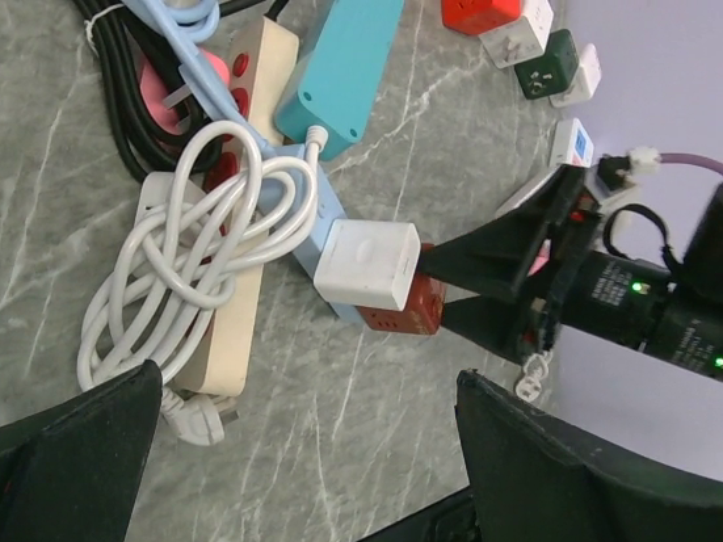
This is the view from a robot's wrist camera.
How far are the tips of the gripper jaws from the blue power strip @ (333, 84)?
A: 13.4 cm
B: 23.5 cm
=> B
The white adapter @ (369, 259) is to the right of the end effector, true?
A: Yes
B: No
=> A
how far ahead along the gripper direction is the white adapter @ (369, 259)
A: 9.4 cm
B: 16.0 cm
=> B
